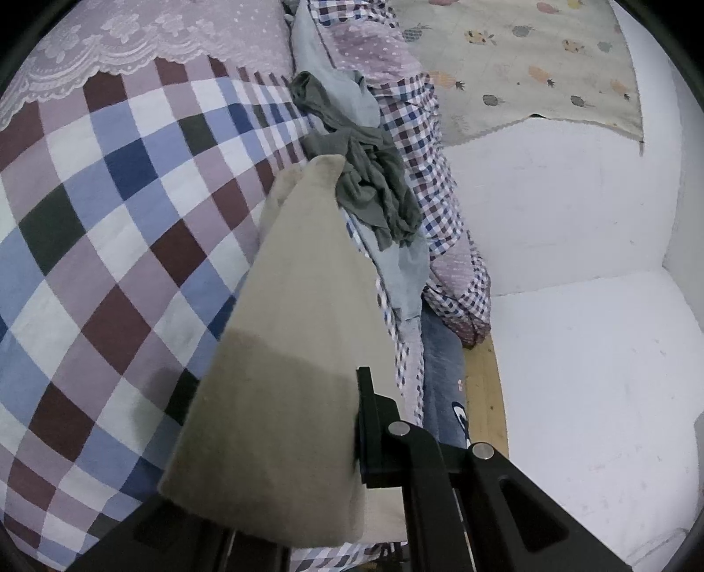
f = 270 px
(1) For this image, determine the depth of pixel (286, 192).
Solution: 19.4 cm
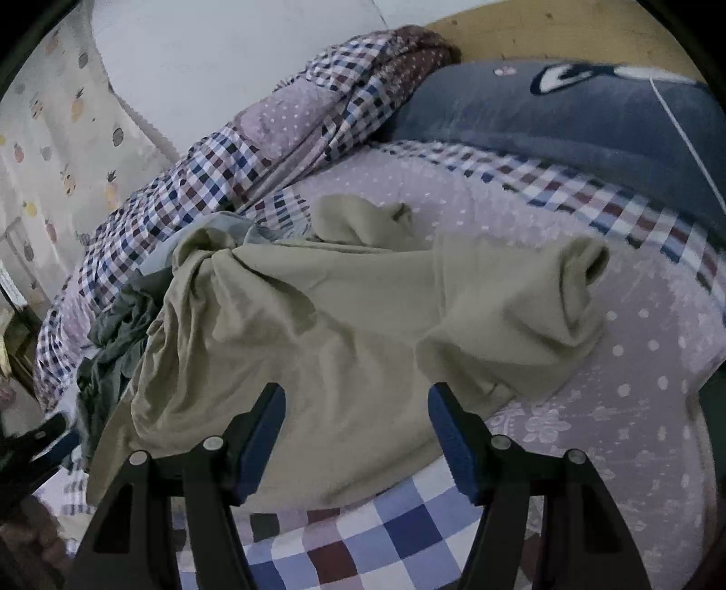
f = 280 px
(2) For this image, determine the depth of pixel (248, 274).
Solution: 26.1 cm
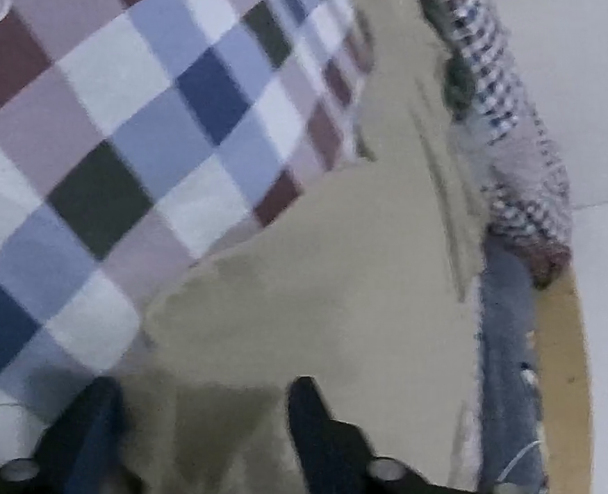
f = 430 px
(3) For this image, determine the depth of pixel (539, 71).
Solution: 126.9 cm
